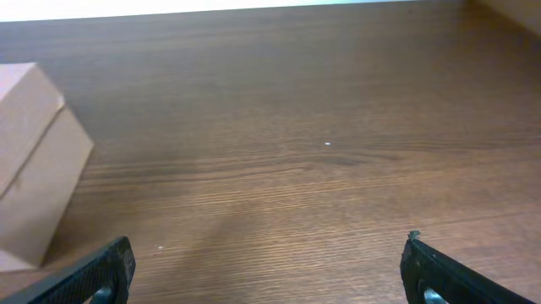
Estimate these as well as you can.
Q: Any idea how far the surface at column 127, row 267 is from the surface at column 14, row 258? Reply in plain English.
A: Around 17.6 cm, point to point.
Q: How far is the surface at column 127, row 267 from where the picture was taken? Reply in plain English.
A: Roughly 9.1 cm.
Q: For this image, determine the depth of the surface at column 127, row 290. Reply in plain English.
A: Depth: 9.2 cm.
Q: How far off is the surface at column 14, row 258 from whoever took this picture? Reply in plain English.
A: Approximately 19.7 cm.
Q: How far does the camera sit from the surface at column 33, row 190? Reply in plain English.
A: The camera is 21.3 cm from the surface at column 33, row 190.
